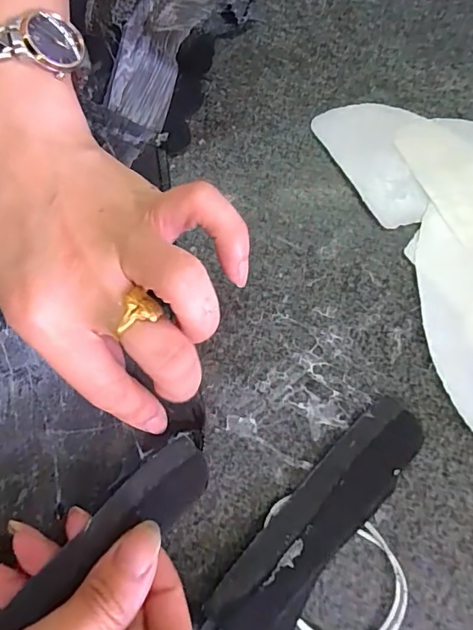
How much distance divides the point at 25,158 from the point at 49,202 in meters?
0.021

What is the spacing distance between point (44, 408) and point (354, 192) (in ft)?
0.600

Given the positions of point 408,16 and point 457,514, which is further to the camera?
point 408,16

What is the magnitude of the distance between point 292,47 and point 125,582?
0.265 metres

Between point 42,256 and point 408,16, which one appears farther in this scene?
point 408,16

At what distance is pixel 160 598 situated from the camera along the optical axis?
191mm

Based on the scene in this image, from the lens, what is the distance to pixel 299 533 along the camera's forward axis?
0.692 feet

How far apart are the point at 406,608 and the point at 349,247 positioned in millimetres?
149

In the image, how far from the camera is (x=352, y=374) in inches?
9.12

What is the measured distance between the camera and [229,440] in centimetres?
22.2

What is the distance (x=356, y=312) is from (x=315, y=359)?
0.100ft

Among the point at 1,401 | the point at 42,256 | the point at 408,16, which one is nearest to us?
the point at 42,256

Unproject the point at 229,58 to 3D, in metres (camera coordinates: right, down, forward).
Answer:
(-0.004, -0.147, 0.243)

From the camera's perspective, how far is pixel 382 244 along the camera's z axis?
0.240 m

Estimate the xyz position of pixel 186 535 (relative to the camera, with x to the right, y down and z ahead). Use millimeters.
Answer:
(-24, 89, 216)

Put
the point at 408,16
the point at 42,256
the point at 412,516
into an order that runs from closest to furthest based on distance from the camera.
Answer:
the point at 42,256 < the point at 412,516 < the point at 408,16

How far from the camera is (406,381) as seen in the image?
0.235 meters

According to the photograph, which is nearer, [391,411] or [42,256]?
[42,256]

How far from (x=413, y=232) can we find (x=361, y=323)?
54mm

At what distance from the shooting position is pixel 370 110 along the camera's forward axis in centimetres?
24.8

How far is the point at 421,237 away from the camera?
0.795 feet

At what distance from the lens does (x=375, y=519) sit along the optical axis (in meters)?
0.227

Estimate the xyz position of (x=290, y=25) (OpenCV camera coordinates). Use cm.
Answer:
(3.1, -17.1, 25.0)
